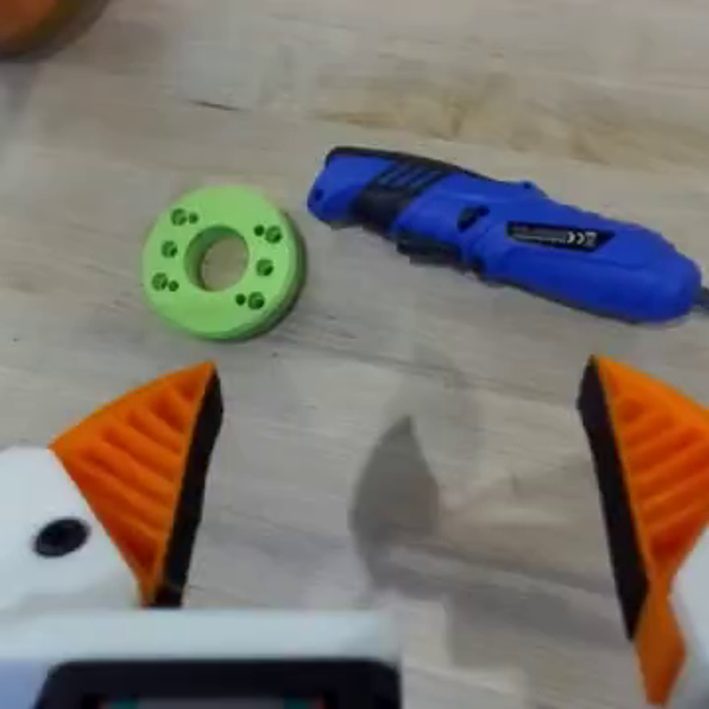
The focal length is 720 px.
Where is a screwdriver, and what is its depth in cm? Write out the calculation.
Location: (507, 237)
Endpoints: (513, 287), (542, 191)
Span in pixels = sqrt((542 - 513)^2 + (287 - 191)^2) = 100 px
Physical span ≈ 5.2 cm
Depth = focal length * physical span / span in pixels = 720 * 5.2 / 100 = 37.4 cm
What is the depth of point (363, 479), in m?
0.387
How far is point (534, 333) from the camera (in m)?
0.389
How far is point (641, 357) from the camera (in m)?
0.379
